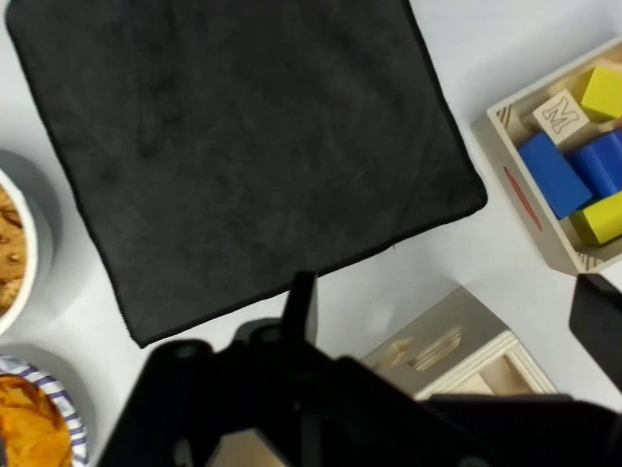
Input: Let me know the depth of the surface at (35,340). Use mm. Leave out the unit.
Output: 434
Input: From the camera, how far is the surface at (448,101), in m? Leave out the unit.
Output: 0.373
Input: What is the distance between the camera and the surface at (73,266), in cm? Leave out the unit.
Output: 42.6
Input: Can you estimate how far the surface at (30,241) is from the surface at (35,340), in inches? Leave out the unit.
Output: 4.7
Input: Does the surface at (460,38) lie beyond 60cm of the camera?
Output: No
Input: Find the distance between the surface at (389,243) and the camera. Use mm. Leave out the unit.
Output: 382
